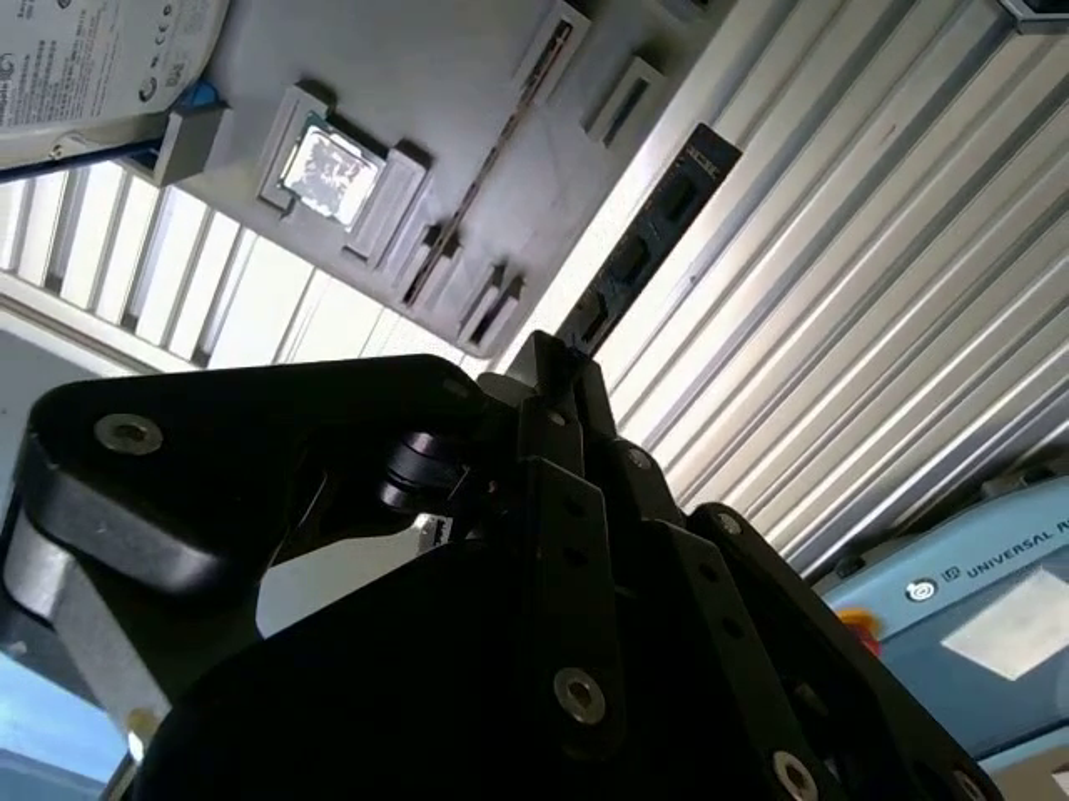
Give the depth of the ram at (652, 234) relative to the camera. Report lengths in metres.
Around 0.138 m
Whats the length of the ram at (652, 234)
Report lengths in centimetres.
Around 5.4 cm
